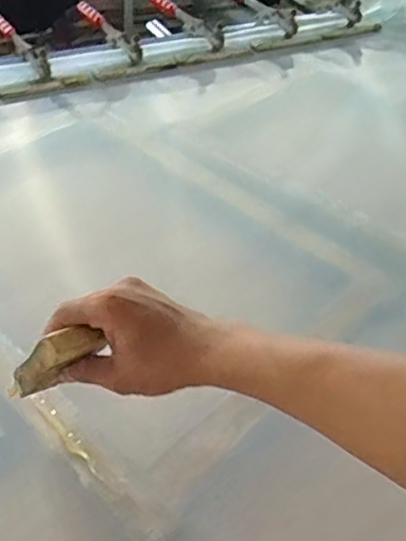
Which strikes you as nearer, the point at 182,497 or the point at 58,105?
the point at 182,497

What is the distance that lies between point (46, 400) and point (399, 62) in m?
0.885

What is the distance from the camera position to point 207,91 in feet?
3.016

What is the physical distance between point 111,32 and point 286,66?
31.5 cm

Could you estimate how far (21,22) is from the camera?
197.3cm

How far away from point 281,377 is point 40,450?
9.05 inches

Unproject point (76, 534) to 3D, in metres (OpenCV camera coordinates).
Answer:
(-0.093, 0.194, 0.435)

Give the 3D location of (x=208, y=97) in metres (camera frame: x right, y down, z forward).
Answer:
(0.009, -0.275, 0.907)

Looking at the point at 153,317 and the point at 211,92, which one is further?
the point at 211,92

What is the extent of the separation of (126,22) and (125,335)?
82.53 inches

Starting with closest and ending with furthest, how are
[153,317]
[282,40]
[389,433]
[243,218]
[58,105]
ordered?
1. [389,433]
2. [153,317]
3. [243,218]
4. [58,105]
5. [282,40]

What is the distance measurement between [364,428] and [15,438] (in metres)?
0.292

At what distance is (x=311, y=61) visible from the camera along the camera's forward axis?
3.374 feet

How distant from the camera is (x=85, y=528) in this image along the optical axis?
1.436 feet

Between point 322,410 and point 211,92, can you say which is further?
point 211,92

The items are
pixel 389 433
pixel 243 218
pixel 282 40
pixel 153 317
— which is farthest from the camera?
pixel 282 40

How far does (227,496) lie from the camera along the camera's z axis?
465 mm

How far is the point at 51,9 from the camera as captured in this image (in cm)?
200.8

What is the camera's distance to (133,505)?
0.448 meters

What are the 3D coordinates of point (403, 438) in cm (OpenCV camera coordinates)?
(10.7, 8.9, 31.8)

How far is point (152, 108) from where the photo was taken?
34.39 inches

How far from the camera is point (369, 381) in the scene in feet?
1.074

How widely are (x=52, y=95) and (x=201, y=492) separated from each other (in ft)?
2.178
